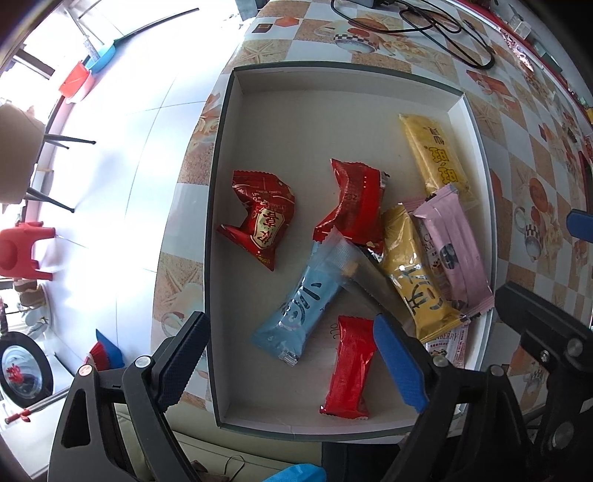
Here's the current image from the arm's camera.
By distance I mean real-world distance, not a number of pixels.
Q: Report the point-to-point distance between the point at (271, 365) and the point at (404, 267). No need to be exact.
A: About 12 cm.
Q: Report the point-to-point distance between the point at (276, 351) and the point at (295, 386). No need to be exact.
A: About 4 cm.
Q: Report the point-to-point distance between the point at (247, 316) and the point at (348, 188). No need to be exact.
A: About 11 cm.
Q: what depth is the point at (276, 351) at
No need to be exact.
A: 15 cm.
Q: What's the depth to the point at (159, 302)? No need to be exact.
A: It's about 17 cm away.
